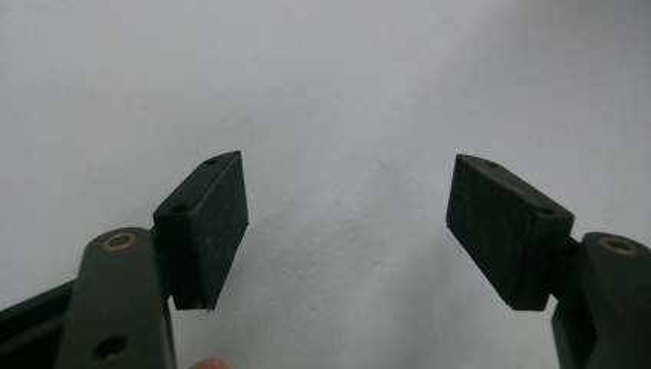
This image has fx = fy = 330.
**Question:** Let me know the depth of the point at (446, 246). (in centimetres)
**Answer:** 11.9 cm

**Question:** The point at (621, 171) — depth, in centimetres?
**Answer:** 14.6 cm

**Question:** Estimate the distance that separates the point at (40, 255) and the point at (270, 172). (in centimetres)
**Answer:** 8.0 cm

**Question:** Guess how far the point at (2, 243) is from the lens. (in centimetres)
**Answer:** 10.9 cm

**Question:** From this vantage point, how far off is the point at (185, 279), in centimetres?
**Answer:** 7.1 cm

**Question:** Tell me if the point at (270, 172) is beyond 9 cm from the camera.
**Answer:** yes

